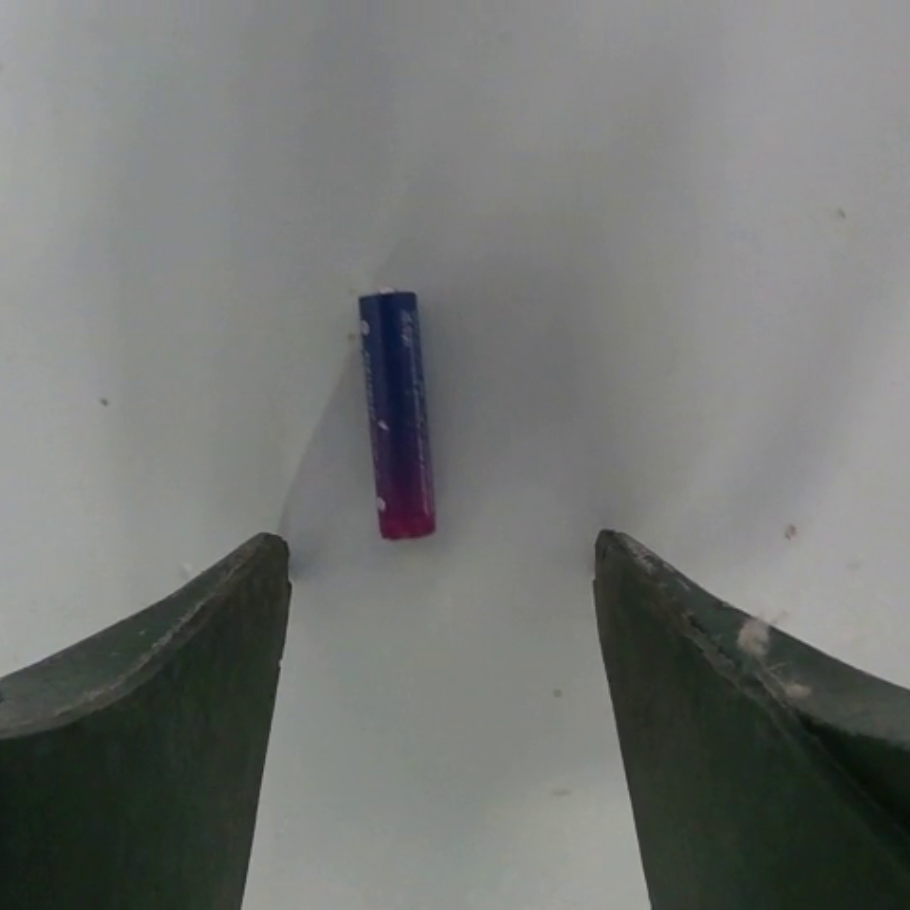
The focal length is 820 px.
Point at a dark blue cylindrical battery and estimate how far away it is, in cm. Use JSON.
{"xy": [387, 311], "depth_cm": 14.0}
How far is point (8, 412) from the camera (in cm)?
15.2
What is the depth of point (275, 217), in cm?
14.7
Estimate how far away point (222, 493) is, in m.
0.152
